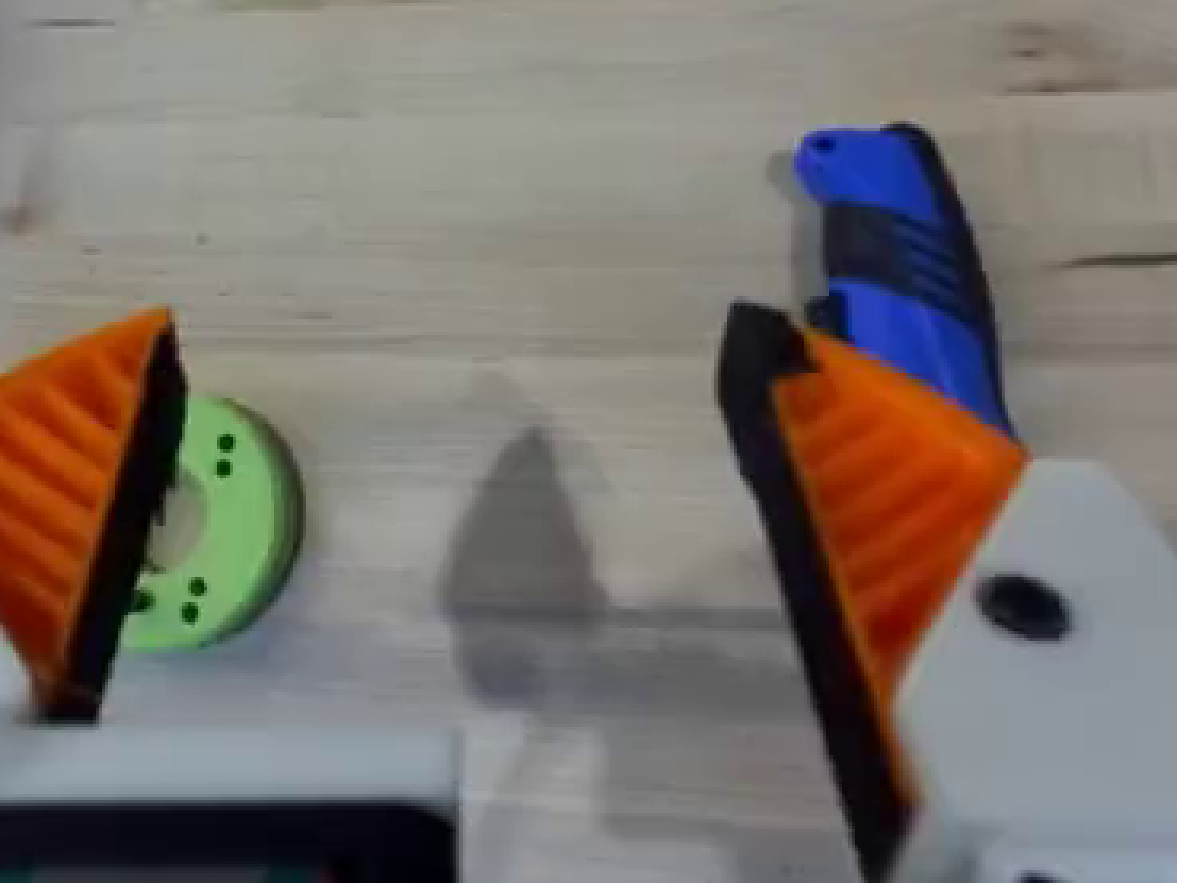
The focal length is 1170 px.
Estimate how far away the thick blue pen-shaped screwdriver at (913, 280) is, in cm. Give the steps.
True size ≈ 4.7 cm
Edge pixels: (819, 295), (979, 270)
Size in pixels = sqrt((979 - 819)^2 + (295 - 270)^2) = 162 px
Depth = focal length * true size / size in pixels = 1170 * 4.7 / 162 = 33.9 cm
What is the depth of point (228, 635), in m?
0.400
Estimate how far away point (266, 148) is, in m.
0.444
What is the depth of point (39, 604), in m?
0.123
